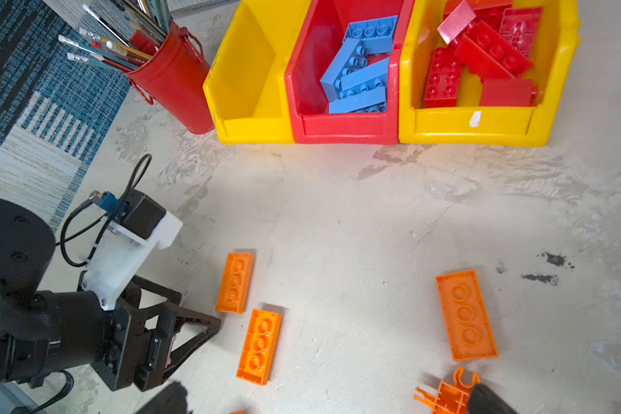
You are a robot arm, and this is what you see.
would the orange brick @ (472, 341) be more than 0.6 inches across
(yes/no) Yes.
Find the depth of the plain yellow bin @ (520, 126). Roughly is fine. About 9 inches.
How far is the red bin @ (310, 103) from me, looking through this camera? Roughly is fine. I'd estimate 13 inches.
